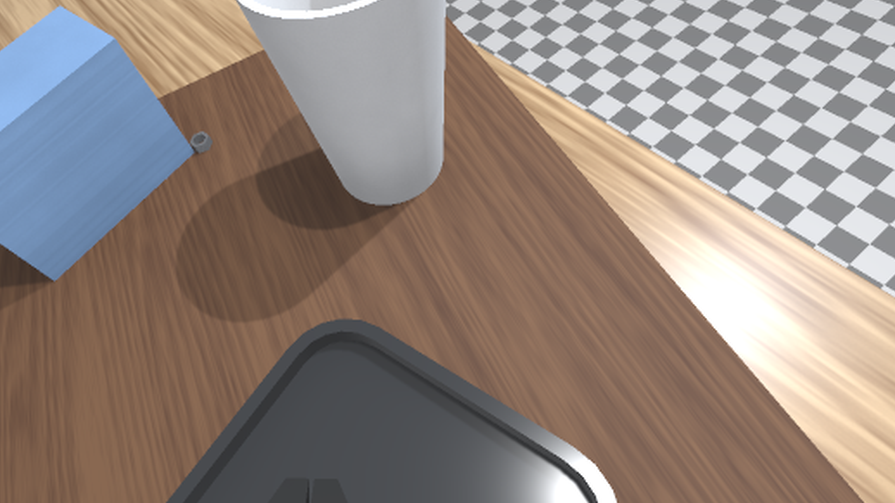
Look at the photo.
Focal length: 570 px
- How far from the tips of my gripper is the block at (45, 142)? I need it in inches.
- 7.8 inches.
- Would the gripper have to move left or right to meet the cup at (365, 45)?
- Right.
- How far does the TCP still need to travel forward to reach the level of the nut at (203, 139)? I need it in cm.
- 20.5 centimetres.
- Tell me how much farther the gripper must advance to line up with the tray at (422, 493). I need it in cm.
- 5.7 centimetres.
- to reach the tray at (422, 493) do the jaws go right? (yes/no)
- Yes.
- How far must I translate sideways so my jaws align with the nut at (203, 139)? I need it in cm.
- Left by 7.6 centimetres.
